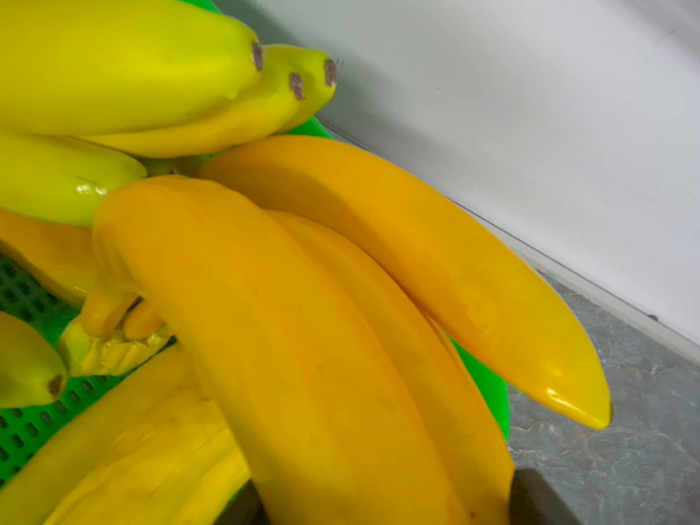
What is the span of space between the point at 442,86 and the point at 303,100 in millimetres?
144

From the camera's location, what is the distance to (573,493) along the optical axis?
0.846 ft

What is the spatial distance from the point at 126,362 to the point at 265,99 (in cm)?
12.5

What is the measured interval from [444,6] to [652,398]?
1.060 ft

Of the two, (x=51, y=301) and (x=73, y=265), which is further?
(x=51, y=301)

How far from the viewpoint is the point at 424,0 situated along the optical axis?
0.731 feet

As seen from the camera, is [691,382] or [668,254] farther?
[691,382]

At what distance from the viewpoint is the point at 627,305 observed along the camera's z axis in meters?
0.332

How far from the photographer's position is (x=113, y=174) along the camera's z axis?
146 mm

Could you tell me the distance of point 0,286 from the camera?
0.206 meters

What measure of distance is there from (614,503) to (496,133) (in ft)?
0.863

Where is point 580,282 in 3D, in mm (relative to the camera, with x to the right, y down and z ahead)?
(204, 16, 329)

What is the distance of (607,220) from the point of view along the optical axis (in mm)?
285

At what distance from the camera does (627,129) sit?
23.0cm

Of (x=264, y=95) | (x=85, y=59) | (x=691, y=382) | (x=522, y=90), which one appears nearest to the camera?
(x=85, y=59)

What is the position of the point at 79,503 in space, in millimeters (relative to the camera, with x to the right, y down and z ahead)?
(-91, 77, 140)

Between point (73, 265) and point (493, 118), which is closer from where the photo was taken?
point (73, 265)

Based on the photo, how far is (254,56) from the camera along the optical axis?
0.395ft

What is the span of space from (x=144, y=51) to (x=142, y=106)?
14mm

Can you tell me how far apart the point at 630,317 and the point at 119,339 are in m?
0.381

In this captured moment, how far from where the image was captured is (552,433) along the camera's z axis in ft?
0.885

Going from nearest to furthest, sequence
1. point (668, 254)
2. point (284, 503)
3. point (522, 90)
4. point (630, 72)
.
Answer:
point (284, 503) < point (630, 72) < point (522, 90) < point (668, 254)

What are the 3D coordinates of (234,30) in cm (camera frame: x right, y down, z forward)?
(-3.2, -6.3, 11.8)
